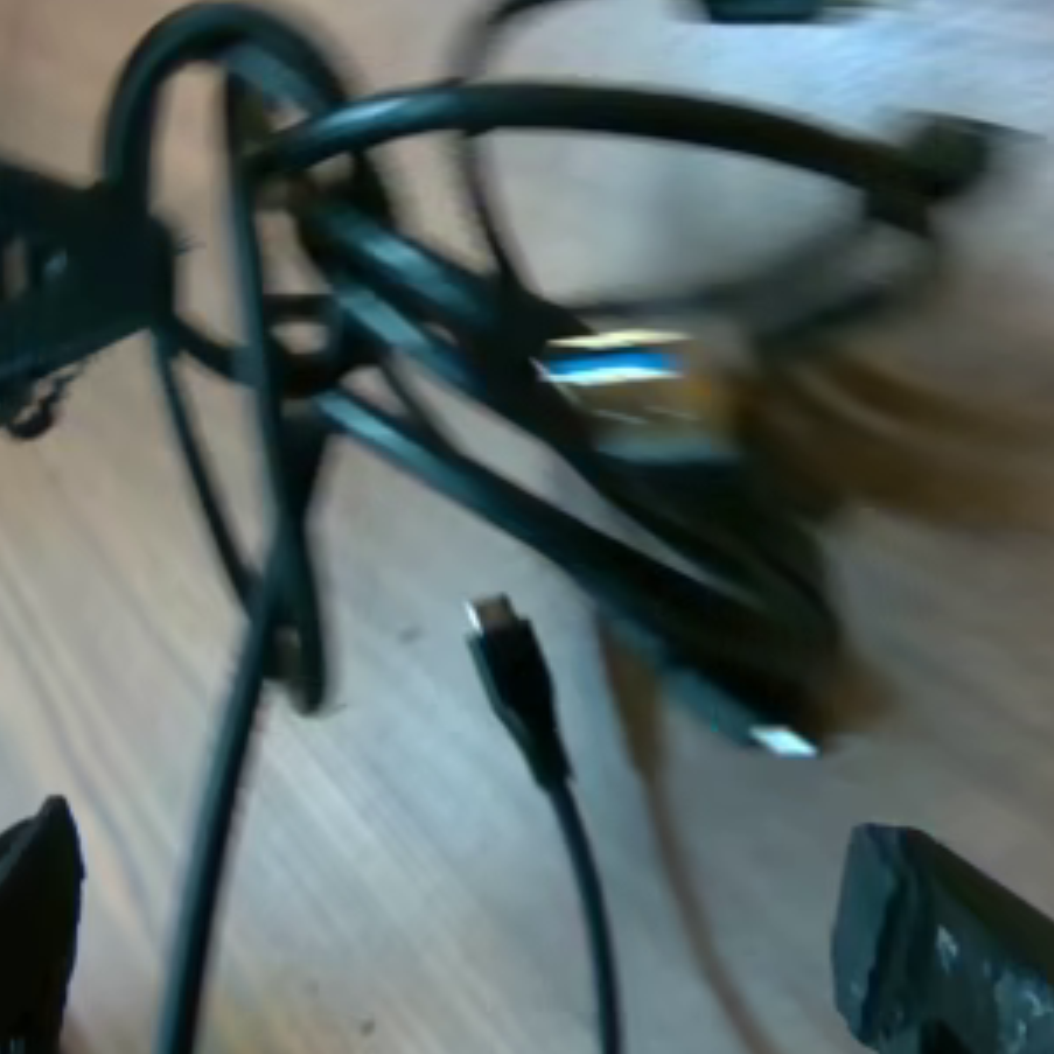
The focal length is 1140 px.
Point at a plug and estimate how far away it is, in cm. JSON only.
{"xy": [505, 646], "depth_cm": 26.4}
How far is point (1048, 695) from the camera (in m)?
0.194
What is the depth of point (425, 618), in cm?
30.9
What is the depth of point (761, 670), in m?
0.217
